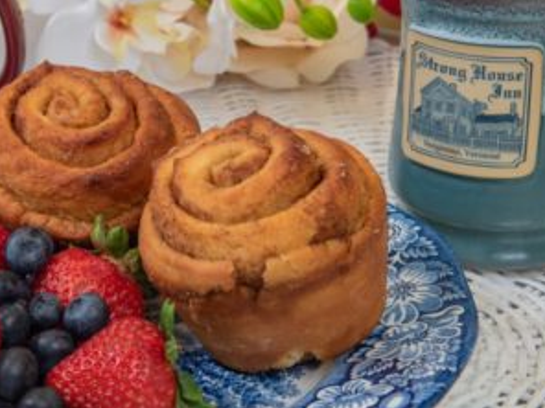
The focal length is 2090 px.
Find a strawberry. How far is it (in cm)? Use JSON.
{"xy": [129, 377], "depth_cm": 65.3}
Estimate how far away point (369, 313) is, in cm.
69.1
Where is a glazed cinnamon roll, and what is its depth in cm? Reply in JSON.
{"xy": [267, 243], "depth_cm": 66.8}
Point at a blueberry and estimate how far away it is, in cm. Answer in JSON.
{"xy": [13, 374], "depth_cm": 65.3}
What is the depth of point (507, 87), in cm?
74.5
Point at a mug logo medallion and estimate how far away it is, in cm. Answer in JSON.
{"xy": [472, 107], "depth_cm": 74.9}
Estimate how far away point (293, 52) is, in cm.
94.9
